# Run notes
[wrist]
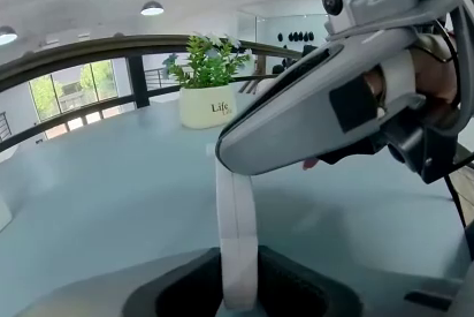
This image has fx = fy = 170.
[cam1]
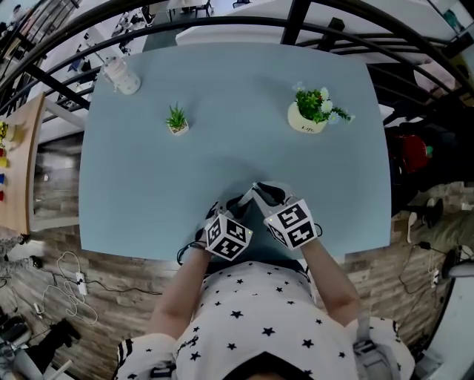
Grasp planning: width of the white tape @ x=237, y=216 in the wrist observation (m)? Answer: Roughly 0.017 m.
